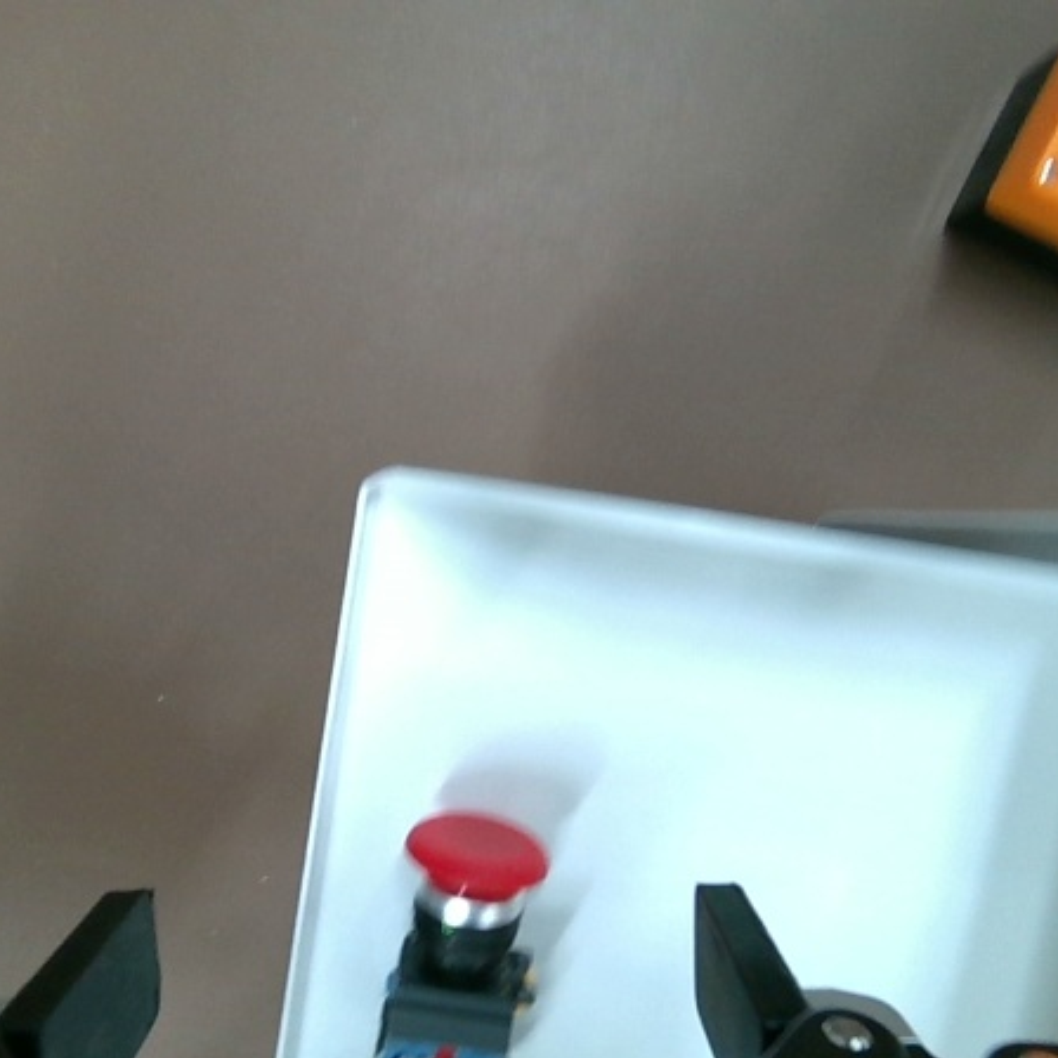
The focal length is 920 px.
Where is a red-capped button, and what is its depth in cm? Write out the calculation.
Position in the image: (475, 856)
Opposite edges: (412, 857), (546, 857)
Apparent size = 546 - 412 = 134 px
True size ~ 3.6 cm
Depth = focal length * true size / apparent size = 920 * 3.6 / 134 = 24.7 cm
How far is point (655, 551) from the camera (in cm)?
25.6
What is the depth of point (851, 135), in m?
0.387
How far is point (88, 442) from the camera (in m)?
0.400
